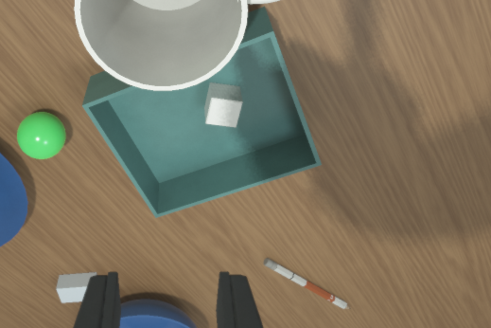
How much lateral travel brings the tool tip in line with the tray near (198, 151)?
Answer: Right 0.9 in.
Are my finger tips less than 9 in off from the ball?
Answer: No.
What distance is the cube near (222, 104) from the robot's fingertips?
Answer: 11.5 in.
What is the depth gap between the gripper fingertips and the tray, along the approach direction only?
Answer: 11.4 in.
